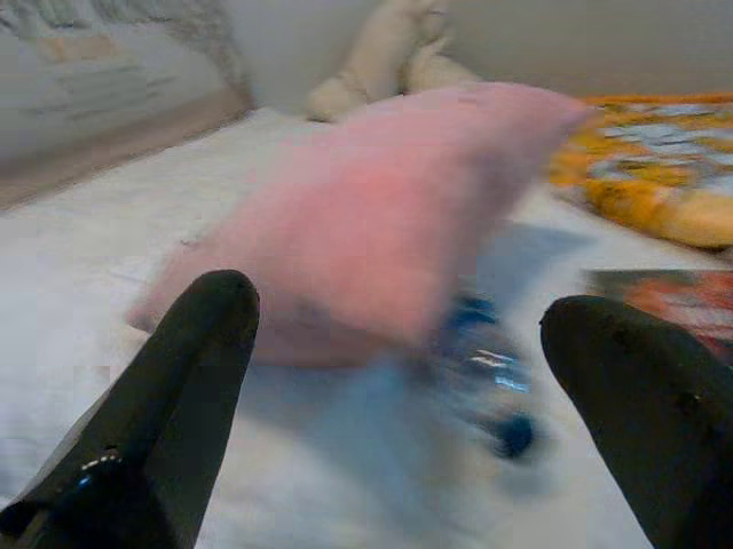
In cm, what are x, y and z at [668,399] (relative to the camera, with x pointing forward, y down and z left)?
(6.8, 1.9, -4.4)

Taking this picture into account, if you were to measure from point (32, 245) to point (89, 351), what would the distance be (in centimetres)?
28.3

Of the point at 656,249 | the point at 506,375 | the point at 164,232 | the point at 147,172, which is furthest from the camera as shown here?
the point at 147,172

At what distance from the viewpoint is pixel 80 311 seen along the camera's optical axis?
435 millimetres

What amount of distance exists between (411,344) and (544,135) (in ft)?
0.99

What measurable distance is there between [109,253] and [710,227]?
650mm

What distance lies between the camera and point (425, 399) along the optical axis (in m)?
0.33

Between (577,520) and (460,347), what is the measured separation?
116 millimetres

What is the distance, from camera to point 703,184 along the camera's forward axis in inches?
24.27

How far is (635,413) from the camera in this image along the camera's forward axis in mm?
75

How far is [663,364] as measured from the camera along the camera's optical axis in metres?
0.07

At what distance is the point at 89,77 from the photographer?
85.6cm

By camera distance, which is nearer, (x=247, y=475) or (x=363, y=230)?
(x=363, y=230)

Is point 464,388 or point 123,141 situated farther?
point 123,141

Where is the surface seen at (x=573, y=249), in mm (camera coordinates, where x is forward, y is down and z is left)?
(495, -21, -221)

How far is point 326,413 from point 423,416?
0.218ft

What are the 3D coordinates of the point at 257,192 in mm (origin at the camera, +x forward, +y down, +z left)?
(289, -48, 68)

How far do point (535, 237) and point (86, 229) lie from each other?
1.879 ft

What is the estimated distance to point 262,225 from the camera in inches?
10.20

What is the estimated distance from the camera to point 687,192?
0.51 meters

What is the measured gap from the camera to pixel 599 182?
1.900ft

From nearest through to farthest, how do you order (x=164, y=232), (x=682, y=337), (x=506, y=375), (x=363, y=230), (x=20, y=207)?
(x=682, y=337)
(x=363, y=230)
(x=506, y=375)
(x=164, y=232)
(x=20, y=207)

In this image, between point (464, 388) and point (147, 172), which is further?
point (147, 172)
